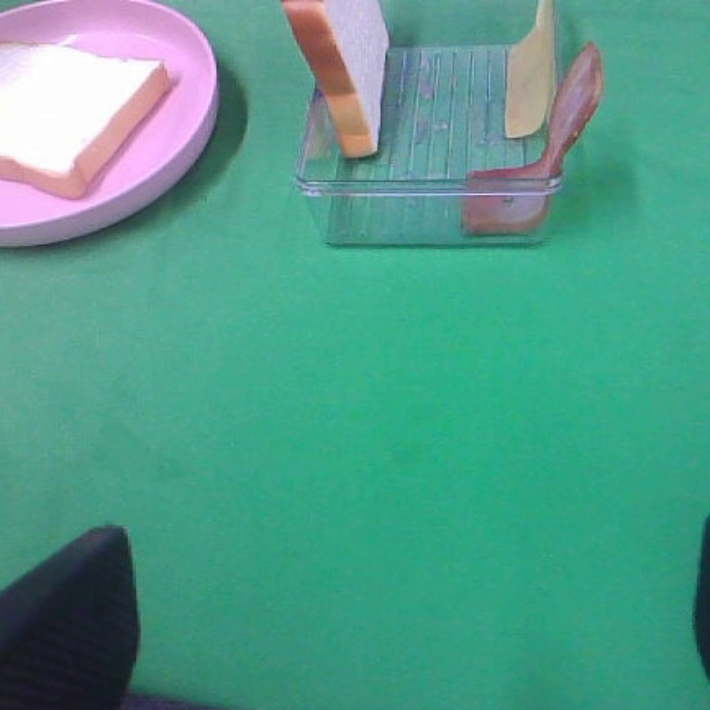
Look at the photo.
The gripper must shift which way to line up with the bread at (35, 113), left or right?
Left
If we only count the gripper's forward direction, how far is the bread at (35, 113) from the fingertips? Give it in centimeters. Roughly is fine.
40 centimeters
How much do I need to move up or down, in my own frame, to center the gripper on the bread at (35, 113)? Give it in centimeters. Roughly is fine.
Up 4 centimeters
